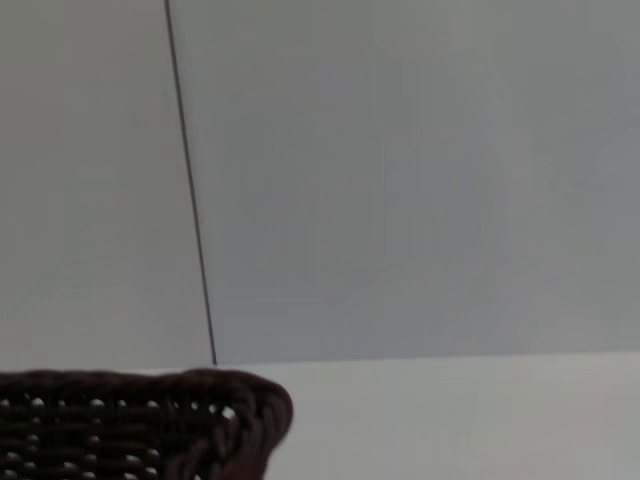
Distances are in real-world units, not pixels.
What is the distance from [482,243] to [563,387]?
0.454 ft

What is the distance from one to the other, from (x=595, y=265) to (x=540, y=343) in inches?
3.46

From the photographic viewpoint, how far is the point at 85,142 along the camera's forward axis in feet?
1.683

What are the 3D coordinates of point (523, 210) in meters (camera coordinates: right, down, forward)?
(0.168, -0.026, 0.519)

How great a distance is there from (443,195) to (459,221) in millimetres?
28

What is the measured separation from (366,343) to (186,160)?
236 millimetres

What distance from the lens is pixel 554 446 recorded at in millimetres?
442

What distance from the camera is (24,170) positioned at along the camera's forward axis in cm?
52.1

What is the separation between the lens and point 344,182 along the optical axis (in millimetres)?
518

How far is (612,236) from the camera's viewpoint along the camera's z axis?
1.720 feet

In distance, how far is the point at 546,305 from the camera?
0.553 meters

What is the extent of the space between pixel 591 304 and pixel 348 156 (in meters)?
0.258

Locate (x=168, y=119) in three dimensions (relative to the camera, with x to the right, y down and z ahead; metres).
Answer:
(-0.132, -0.102, 0.507)

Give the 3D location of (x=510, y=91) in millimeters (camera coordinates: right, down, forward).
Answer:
(144, -117, 477)

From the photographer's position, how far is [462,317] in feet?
1.842

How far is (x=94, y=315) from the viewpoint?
565 mm

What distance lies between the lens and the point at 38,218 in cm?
53.5

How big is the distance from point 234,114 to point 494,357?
324 mm
